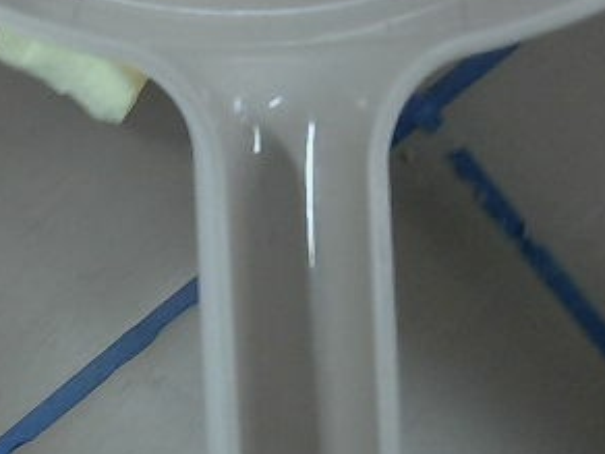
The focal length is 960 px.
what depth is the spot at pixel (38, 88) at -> 14.7 inches
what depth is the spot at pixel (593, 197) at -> 16.1 inches
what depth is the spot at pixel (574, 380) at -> 16.6 inches
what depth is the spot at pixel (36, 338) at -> 15.3 inches
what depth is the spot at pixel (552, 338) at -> 16.4 inches
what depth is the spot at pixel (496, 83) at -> 15.6 inches
